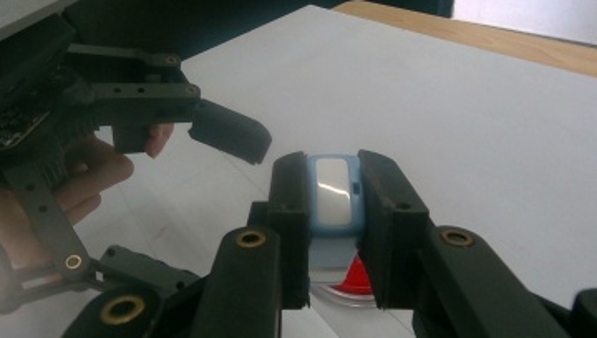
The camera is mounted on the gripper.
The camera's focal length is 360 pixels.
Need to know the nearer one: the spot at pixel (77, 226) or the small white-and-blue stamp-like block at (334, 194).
Closer: the small white-and-blue stamp-like block at (334, 194)
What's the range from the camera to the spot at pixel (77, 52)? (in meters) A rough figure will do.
Its depth is about 0.16 m.
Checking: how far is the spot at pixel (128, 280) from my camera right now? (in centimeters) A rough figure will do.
About 12 cm from the camera.
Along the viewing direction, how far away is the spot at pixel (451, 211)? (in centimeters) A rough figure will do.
I'd estimate 24 cm.
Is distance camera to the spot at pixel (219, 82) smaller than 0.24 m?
no
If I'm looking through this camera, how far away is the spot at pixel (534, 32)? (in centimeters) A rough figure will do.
Around 146 cm.
